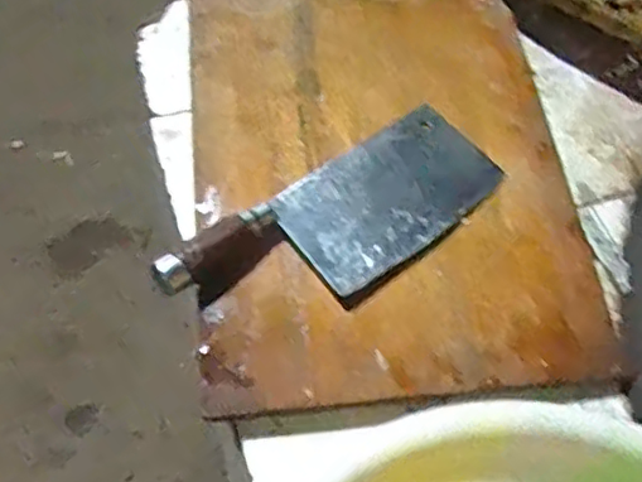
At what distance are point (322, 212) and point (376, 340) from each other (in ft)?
0.372

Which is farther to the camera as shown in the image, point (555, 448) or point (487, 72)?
point (487, 72)

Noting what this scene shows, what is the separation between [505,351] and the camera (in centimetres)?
55.9

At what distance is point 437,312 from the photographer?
565 millimetres

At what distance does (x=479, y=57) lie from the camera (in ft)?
2.266

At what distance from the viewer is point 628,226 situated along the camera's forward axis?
63.3cm

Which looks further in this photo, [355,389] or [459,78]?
[459,78]

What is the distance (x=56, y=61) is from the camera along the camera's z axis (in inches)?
58.72

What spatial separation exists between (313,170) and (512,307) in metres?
0.197

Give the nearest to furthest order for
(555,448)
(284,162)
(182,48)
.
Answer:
(555,448)
(284,162)
(182,48)

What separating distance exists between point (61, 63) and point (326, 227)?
112.9 centimetres

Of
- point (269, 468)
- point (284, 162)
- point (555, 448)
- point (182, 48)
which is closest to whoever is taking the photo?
point (555, 448)

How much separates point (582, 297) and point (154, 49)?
1.456 ft

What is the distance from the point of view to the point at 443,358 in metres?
0.551

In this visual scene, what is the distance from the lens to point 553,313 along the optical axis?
0.577 m

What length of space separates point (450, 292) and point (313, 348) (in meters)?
0.119

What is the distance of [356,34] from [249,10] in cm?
10.5

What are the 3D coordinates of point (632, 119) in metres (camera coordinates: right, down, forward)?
(0.290, -0.113, 0.676)

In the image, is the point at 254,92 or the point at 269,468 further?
the point at 254,92

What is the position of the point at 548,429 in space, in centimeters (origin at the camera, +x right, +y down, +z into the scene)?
(12.8, 10.7, 41.4)

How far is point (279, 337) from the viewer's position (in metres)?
0.551

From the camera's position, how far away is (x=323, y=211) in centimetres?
59.1

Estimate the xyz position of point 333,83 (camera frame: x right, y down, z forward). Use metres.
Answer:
(0.012, -0.144, 0.666)
